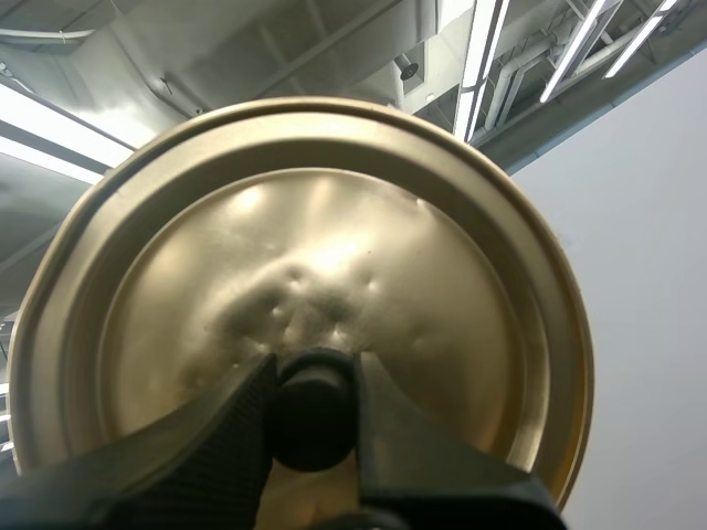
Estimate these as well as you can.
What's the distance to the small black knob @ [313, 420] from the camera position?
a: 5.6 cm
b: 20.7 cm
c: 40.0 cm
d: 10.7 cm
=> d
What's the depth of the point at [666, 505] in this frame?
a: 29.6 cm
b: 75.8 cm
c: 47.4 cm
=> c
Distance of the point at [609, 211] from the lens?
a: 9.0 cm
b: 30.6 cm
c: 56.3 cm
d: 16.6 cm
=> c
